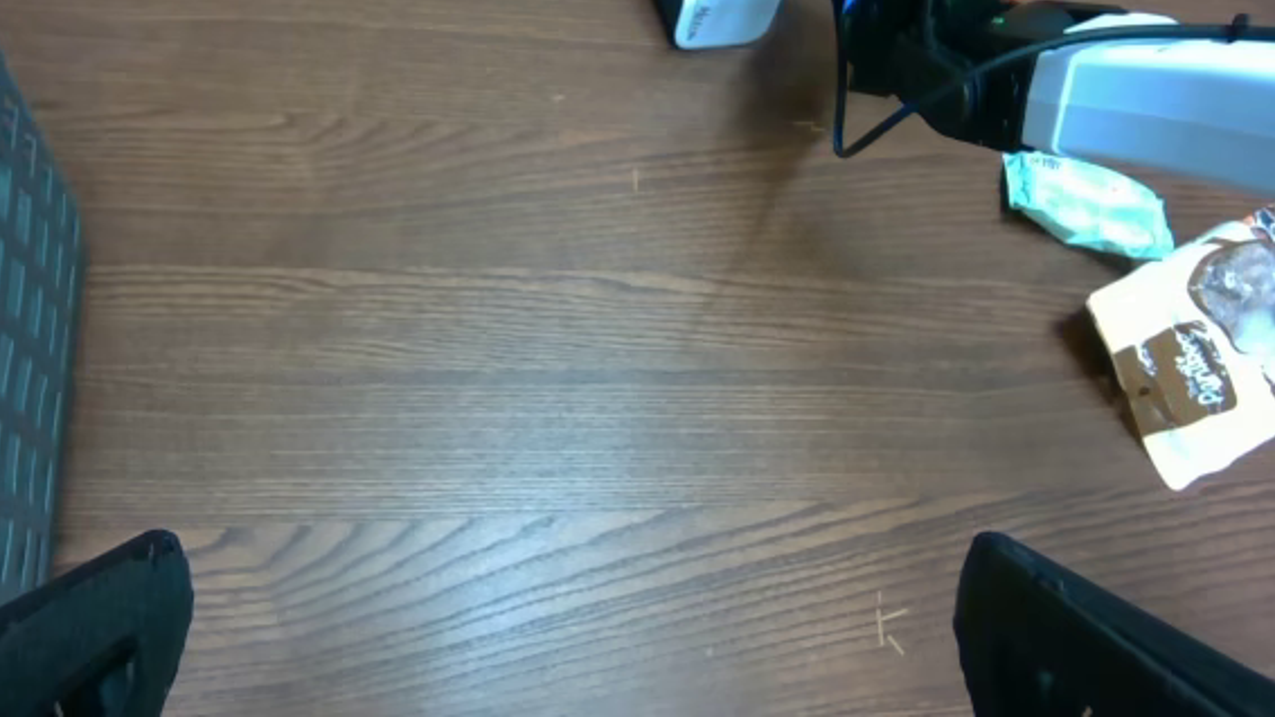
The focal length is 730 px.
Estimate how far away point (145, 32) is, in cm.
52.1
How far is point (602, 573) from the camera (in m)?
0.428
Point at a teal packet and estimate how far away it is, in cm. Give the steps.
Pixel: (1082, 199)
Endpoints: (1008, 188), (1166, 223)
Apparent span = √((1166 − 1008)² + (223 − 188)²) = 162 px
True span ≈ 12.4 cm
Distance from the camera = focal length × true span / apparent span = 730 × 12.4 / 162 = 55.9 cm
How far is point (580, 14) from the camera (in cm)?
60.5
